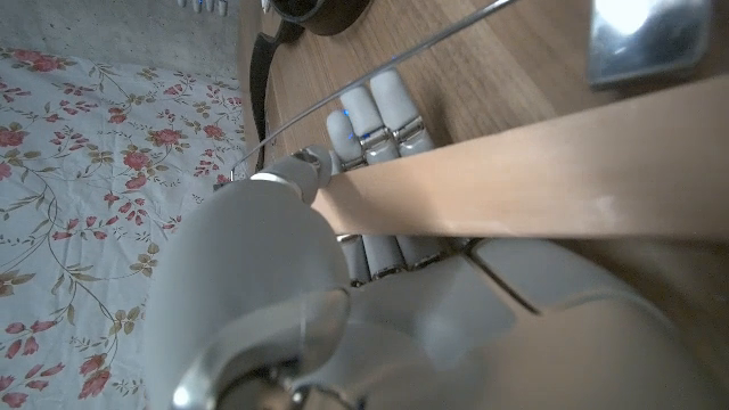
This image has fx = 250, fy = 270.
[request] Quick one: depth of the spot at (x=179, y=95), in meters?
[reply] About 0.760 meters from the camera.
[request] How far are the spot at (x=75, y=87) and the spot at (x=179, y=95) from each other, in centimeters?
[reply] Best guess: 21.8 centimeters.
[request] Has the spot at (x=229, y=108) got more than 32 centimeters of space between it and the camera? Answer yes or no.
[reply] yes
